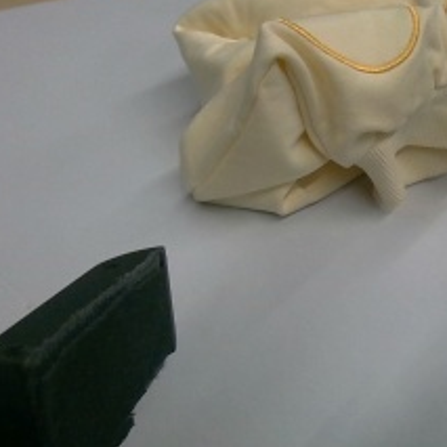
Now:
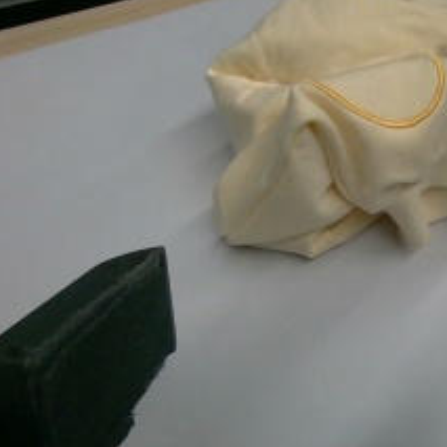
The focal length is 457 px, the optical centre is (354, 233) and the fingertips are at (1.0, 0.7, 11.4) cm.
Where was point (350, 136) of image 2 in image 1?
[322, 78]
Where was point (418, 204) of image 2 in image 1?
[394, 162]
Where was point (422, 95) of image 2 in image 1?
[397, 41]
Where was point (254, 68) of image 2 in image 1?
[224, 24]
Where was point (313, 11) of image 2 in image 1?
out of view
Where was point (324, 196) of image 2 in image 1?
[295, 145]
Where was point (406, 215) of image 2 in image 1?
[380, 169]
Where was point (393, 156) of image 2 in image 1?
[366, 101]
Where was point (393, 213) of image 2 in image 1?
[367, 167]
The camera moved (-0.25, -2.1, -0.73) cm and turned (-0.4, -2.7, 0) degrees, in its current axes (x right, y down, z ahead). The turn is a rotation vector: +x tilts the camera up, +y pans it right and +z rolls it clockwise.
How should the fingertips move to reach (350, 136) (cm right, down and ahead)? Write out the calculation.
Same point in image 1: (322, 78)
Lens distortion: small
With the camera's turn undone = (322, 78) rotated by (0.4, 2.7, 0) degrees = (344, 75)
Parallax in y = 75 - 136 = -61 px
Pixels from centre = 75 - 233 = -158 px
Depth = (focal length * move down - pixels from centre * move ahead) / parallax = (457 * (-2.1) - (-158) * (-0.73)) / (-61) = (-959.7 - 115.34) / (-61) = -1075.04 / (-61) = 17.6 cm
Right of the camera = (x - centre x) * depth / focal length = (350 - 354) * 17.6 / 457 = -0.2 cm
Down from the camera = (y - centre y) * depth / focal length = (136 - 233) * 17.6 / 457 = -3.7 cm
Offset = (right, down, depth) - fingertips = (-0.2, -3.7, 17.6) - (1.0, 0.7, 11.4) = (-1.2, -4.4, 6.2) cm
Between the fingers? no
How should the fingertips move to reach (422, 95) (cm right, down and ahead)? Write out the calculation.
Same point in image 1: (397, 41)
Lens distortion: small
With the camera's turn undone = (397, 41) rotated by (0.4, 2.7, 0) degrees = (419, 36)
Parallax in y = 36 - 95 = -59 px
Pixels from centre = 36 - 233 = -197 px
Depth = (focal length * move down - pixels from centre * move ahead) / parallax = (457 * (-2.1) - (-197) * (-0.73)) / (-59) = (-959.7 - 143.81) / (-59) = -1103.51 / (-59) = 18.7 cm
Right of the camera = (x - centre x) * depth / focal length = (422 - 354) * 18.7 / 457 = 2.8 cm
Down from the camera = (y - centre y) * depth / focal length = (95 - 233) * 18.7 / 457 = -5.6 cm
Offset = (right, down, depth) - fingertips = (2.8, -5.6, 18.7) - (1.0, 0.7, 11.4) = (1.8, -6.3, 7.3) cm
Between the fingers? no
